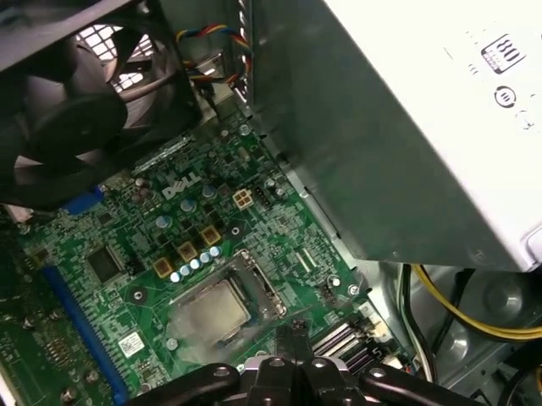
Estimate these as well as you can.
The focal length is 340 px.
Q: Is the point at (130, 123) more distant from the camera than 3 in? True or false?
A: True.
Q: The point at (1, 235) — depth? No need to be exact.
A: It's roughly 19 cm from the lens.
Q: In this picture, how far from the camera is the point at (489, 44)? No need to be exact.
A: Looks like 9 cm.
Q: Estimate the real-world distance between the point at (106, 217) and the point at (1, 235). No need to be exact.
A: It comes to 6 cm.
